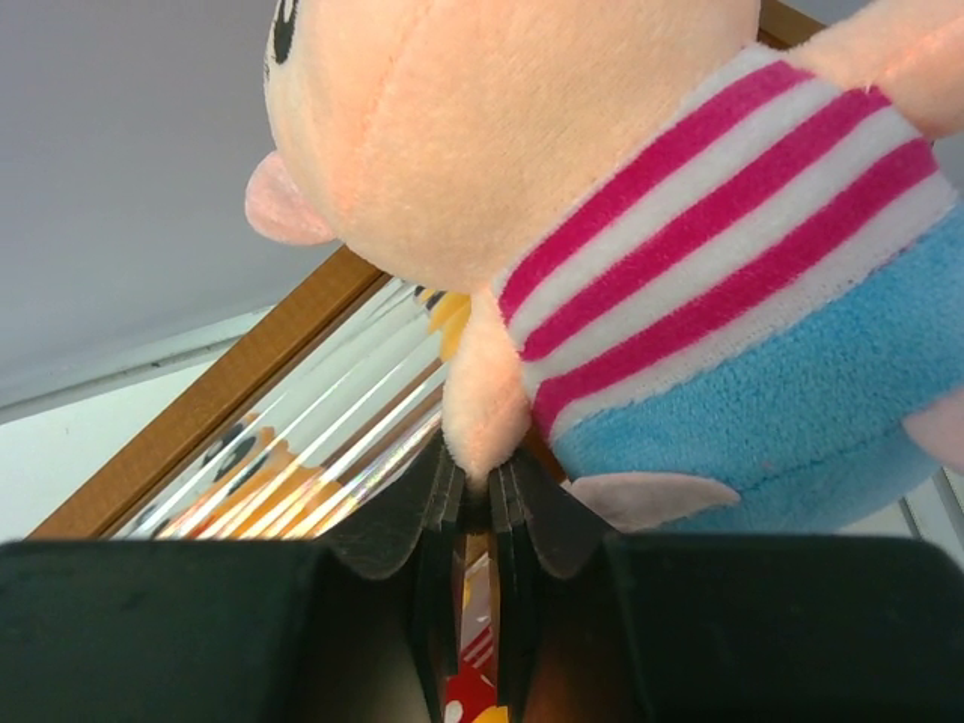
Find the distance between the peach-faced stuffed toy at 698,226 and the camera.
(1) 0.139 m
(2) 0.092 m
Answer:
(2)
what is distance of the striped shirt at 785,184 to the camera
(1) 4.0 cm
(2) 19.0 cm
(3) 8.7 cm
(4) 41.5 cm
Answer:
(3)
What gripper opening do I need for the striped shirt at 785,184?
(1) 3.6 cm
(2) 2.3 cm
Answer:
(1)
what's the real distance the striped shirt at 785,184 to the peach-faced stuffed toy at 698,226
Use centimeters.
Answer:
1.3 cm.
